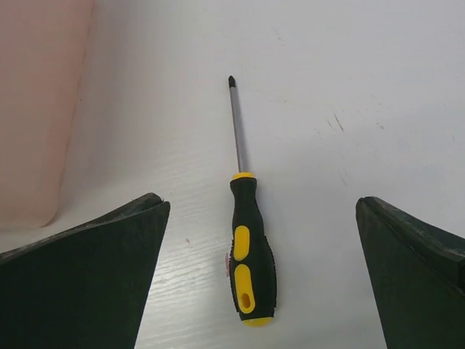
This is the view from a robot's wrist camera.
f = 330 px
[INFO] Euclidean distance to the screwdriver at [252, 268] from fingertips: 0.073m
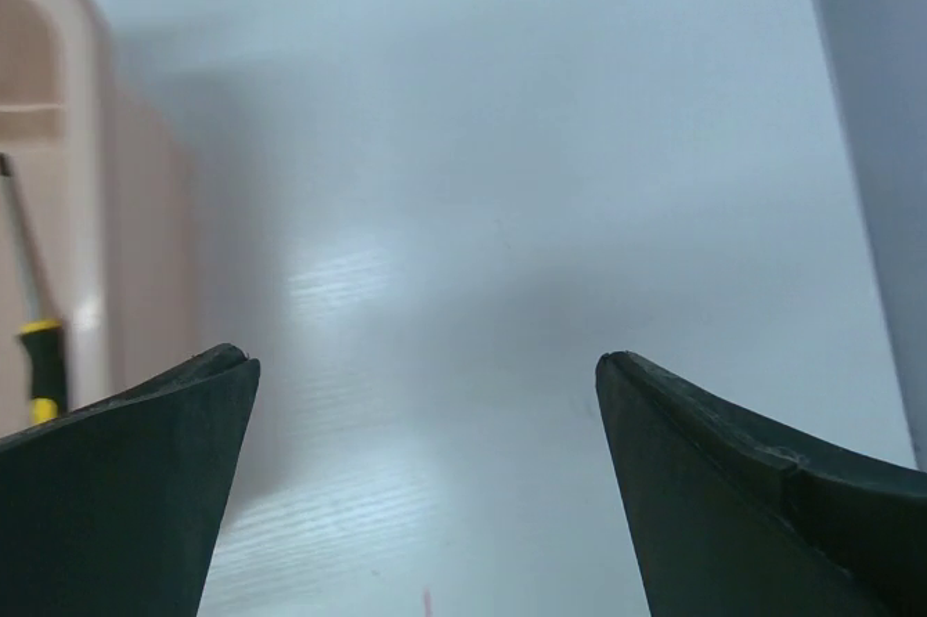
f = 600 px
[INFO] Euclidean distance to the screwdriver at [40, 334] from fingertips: 0.274m
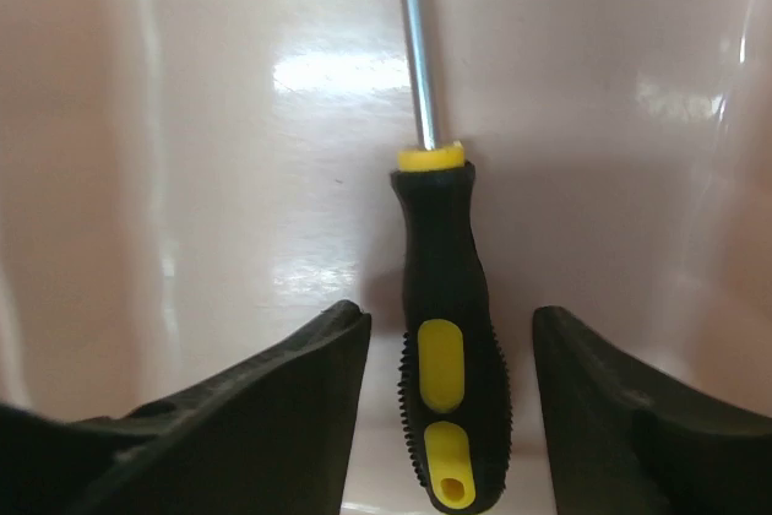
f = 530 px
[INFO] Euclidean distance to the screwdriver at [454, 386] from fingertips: 0.023m
